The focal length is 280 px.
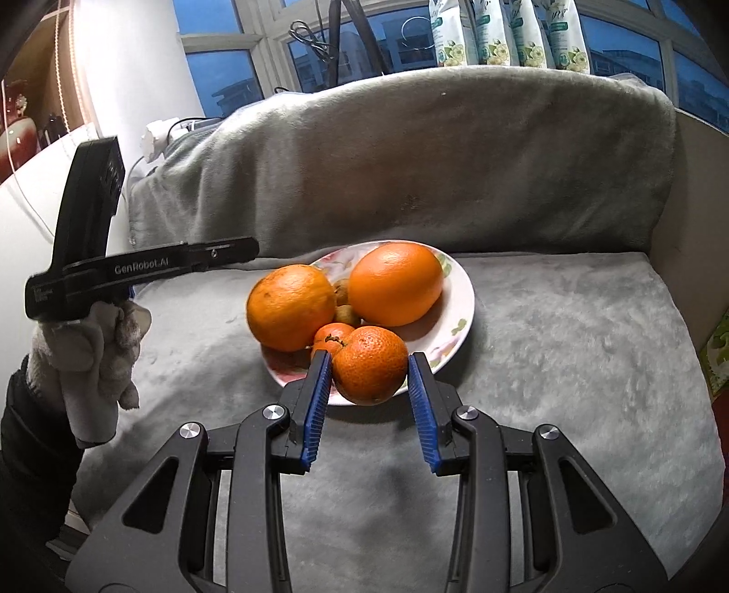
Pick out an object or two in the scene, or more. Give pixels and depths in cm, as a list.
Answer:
- small mandarin (331, 336): 17.4 cm
- plate (460, 315): 19.3 cm
- grey plush blanket (570, 329): 18.0 cm

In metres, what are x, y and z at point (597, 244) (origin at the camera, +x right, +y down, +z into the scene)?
(0.250, -0.047, 0.225)

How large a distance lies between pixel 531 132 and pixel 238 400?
347 millimetres

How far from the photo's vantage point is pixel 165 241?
399mm

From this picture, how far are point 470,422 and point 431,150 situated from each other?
0.758 feet

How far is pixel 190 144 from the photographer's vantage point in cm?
29.0

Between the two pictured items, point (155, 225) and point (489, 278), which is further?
point (155, 225)

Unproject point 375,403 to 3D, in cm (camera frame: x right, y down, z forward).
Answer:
(0.4, 5.1, 11.8)

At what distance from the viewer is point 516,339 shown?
0.626ft

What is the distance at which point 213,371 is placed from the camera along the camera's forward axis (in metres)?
0.24

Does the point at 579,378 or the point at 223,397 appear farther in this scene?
the point at 223,397

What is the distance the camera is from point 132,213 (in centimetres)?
37.6

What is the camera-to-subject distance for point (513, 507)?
100 mm

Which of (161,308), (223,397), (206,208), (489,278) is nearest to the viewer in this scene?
(223,397)

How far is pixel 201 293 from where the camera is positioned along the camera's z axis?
14.33 inches

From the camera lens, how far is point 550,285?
0.22 m

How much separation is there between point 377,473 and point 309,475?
4.5 cm

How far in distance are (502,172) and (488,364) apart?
0.563 feet
